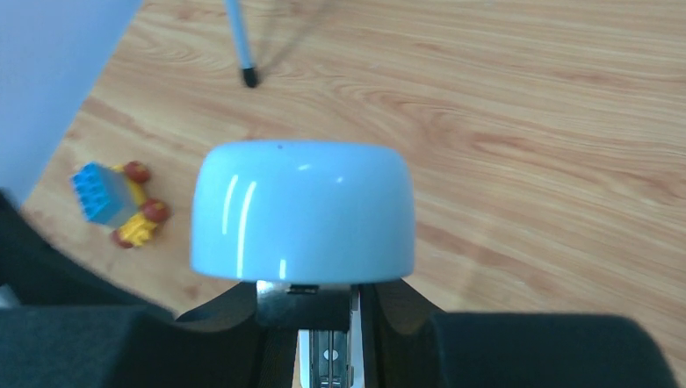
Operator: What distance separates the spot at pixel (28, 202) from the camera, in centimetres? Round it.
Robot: The z-distance from the camera to the spot at pixel (28, 202) is 54 cm.
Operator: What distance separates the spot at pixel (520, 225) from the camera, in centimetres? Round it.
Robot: The z-distance from the camera to the spot at pixel (520, 225) is 30 cm.
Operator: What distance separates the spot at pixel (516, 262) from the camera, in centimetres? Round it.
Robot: The z-distance from the camera to the spot at pixel (516, 262) is 29 cm.
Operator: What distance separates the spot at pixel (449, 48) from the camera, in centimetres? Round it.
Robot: The z-distance from the camera to the spot at pixel (449, 48) is 37 cm.
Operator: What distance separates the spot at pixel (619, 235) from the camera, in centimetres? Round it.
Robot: The z-distance from the camera to the spot at pixel (619, 235) is 27 cm.
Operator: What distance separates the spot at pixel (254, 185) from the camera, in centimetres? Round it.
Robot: The z-distance from the camera to the spot at pixel (254, 185) is 8 cm.
